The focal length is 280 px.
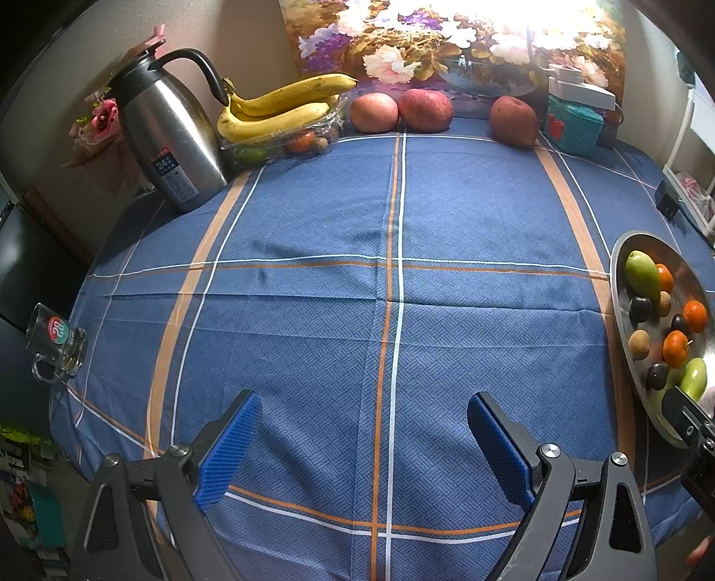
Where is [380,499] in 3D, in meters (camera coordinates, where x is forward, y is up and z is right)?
(0.152, -0.123, 0.012)

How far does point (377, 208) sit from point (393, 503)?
0.260 m

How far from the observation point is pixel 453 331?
0.646ft

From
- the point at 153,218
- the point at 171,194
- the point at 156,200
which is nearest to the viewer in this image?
the point at 171,194

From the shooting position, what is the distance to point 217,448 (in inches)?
2.81

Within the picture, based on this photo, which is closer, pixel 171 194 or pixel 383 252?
pixel 383 252

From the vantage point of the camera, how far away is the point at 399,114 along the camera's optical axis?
0.322m

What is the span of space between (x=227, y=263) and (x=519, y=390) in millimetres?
298

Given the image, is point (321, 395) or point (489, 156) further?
point (489, 156)

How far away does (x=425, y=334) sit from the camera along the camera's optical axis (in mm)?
200

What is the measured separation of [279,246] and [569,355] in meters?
0.283

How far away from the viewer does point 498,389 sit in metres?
0.173

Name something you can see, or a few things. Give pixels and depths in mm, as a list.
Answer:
- tablecloth [313, 313]: 222 mm

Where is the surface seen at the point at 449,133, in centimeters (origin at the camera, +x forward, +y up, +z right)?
(31.9, 26.2, 12.7)

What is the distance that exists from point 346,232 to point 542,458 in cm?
23.9

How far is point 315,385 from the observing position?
196 mm

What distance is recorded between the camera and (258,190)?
319 millimetres

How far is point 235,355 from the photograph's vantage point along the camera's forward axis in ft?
0.712
